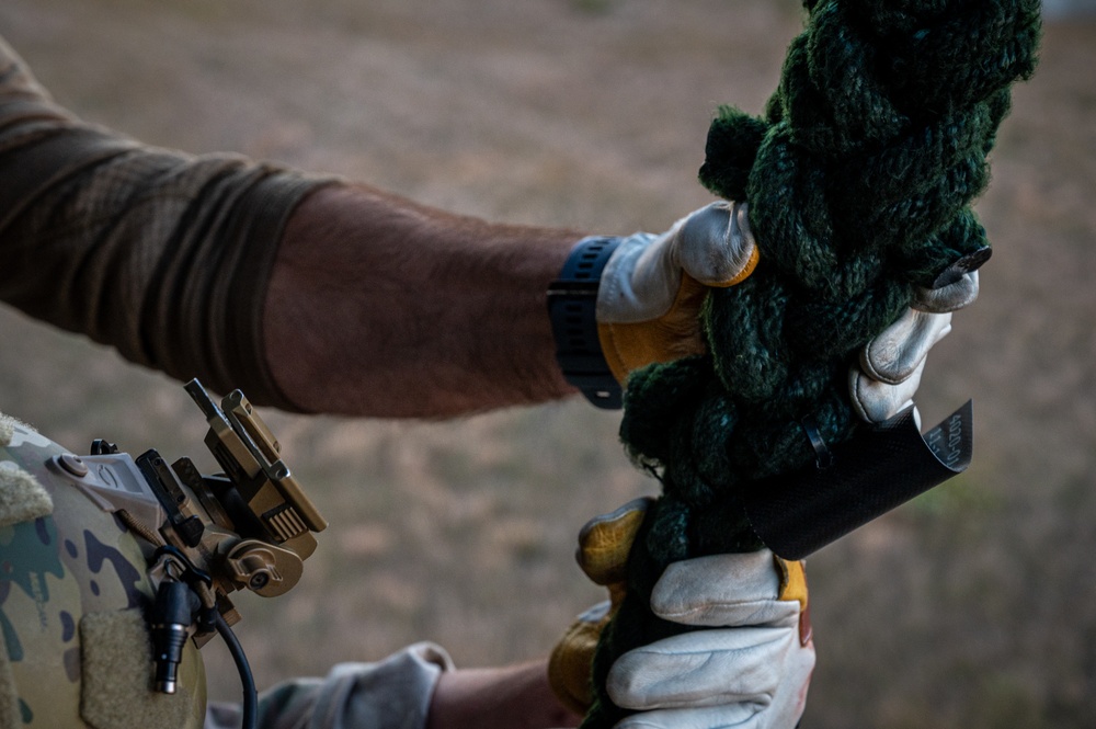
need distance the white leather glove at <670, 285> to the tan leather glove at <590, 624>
15.0cm

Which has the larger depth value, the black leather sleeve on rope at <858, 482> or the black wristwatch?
the black wristwatch

